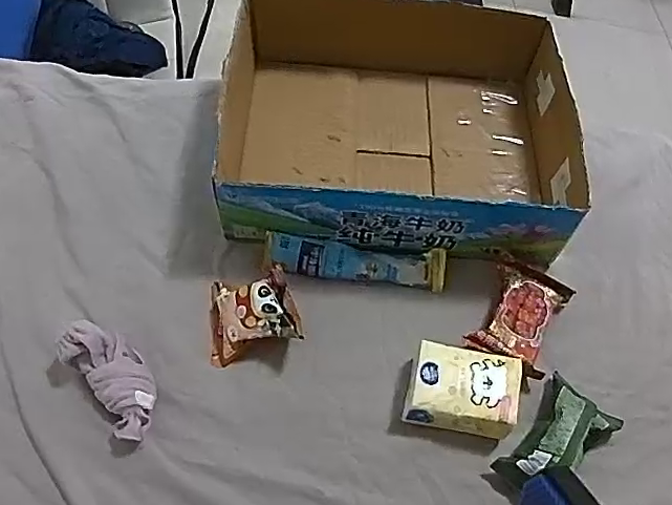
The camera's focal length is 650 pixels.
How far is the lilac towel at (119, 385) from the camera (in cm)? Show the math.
True size: about 10.4 cm
Endpoints: (73, 324), (148, 422)
Apparent size = sqrt((148 - 73)^2 + (422 - 324)^2) = 123 px
Distance from the camera = focal length * true size / apparent size = 650 * 10.4 / 123 = 55.0 cm
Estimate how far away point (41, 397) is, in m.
0.551
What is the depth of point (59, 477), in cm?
51.6
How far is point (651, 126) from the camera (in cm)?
156.2
